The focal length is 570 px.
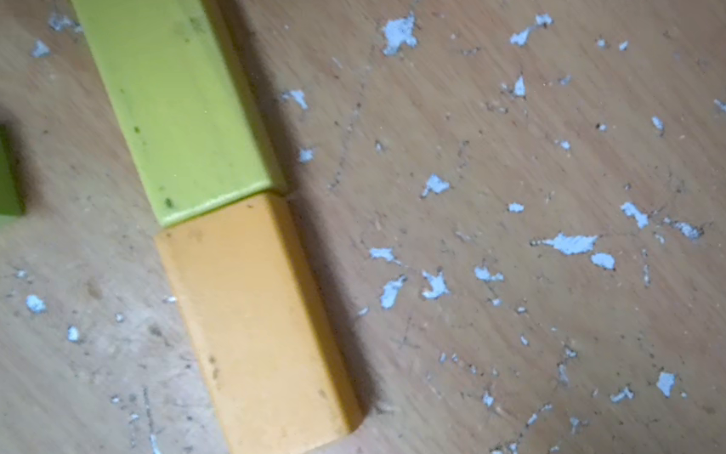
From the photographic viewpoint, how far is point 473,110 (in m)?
0.160

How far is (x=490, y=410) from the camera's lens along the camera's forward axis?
0.151m

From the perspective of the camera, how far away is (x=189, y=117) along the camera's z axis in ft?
0.524

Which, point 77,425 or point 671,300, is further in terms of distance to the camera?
point 77,425

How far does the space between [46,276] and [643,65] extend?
17.0 centimetres

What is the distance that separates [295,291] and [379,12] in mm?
76

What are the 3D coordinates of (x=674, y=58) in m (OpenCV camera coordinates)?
(0.089, -0.046, 0.151)

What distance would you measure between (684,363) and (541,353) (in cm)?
4.1

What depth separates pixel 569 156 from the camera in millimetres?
154

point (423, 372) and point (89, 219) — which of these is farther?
point (89, 219)

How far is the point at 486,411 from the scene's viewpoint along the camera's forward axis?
0.496 feet

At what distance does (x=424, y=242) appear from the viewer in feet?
0.522

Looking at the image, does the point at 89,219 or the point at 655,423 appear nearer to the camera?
the point at 655,423

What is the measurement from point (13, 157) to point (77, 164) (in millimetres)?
16

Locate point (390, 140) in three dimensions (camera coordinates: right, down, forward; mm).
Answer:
(9, -22, 164)

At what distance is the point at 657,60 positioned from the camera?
0.498ft

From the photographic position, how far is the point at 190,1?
16.3 cm

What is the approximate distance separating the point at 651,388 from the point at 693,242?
0.041 metres

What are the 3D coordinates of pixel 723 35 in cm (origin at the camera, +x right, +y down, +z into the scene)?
(10.4, -5.3, 14.9)

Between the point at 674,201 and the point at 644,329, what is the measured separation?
3.5 centimetres

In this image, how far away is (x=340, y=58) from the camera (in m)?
0.169
